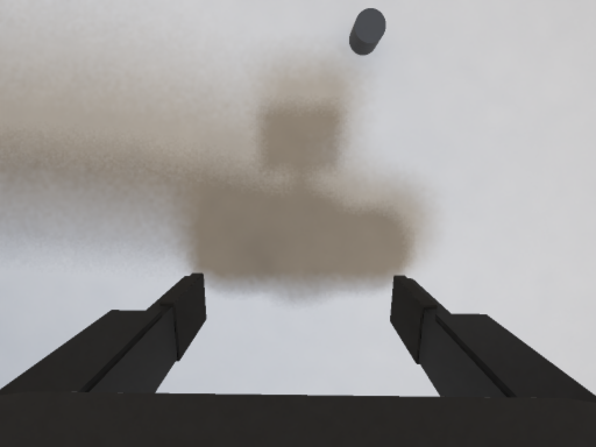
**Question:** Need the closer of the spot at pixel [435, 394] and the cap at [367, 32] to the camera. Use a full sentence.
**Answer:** Comparing how far the spot at pixel [435, 394] and the cap at [367, 32] are from the camera, the nearer is the cap at [367, 32].

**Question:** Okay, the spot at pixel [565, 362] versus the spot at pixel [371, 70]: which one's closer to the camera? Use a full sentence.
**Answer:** Weighing the spot at pixel [565, 362] against the spot at pixel [371, 70] for camera distance, the nearer is the spot at pixel [371, 70].

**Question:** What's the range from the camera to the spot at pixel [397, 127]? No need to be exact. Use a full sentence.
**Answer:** From the lens, the spot at pixel [397, 127] is about 0.16 m away.

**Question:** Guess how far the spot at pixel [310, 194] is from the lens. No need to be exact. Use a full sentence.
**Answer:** The camera's distance to the spot at pixel [310, 194] comes out to 0.17 m.

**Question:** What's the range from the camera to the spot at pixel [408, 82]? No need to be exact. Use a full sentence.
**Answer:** Measured from the camera, the spot at pixel [408, 82] is 0.16 m away.

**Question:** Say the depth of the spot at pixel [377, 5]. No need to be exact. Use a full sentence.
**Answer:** In camera coordinates, the spot at pixel [377, 5] has a depth of 0.15 m.

